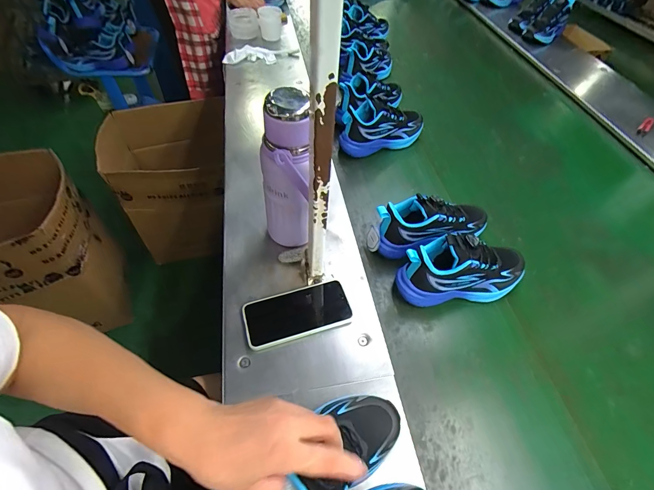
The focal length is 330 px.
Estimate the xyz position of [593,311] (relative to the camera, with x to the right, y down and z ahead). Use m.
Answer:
(0.473, 0.119, 0.588)

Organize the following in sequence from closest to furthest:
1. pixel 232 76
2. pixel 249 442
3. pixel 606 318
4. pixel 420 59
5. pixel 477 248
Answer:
pixel 249 442 → pixel 477 248 → pixel 606 318 → pixel 232 76 → pixel 420 59

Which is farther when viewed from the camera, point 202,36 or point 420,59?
point 420,59

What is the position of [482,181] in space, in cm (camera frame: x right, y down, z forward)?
(35.7, -14.6, 75.7)

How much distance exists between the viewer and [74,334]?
0.976 ft

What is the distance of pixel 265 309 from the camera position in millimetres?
513

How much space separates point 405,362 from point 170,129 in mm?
1169

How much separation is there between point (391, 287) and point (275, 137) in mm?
322

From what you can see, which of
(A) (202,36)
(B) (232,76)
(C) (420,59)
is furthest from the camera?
(C) (420,59)

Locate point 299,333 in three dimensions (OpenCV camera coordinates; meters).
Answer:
(-0.041, 0.131, 0.489)

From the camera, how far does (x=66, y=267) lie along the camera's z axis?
35.37 inches

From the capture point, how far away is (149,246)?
4.168 ft

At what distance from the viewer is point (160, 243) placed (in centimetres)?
126.7

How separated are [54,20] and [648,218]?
5.708 ft

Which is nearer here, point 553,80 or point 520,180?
point 520,180

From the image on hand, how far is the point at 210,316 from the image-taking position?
53.50 inches

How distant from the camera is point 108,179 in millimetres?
969

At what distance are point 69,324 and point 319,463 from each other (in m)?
0.259

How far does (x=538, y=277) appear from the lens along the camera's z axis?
61.8 centimetres

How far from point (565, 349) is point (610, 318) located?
12.1 centimetres

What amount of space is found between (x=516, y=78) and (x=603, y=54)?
1.169m

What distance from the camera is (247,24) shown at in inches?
43.05

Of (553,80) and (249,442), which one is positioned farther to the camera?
(553,80)
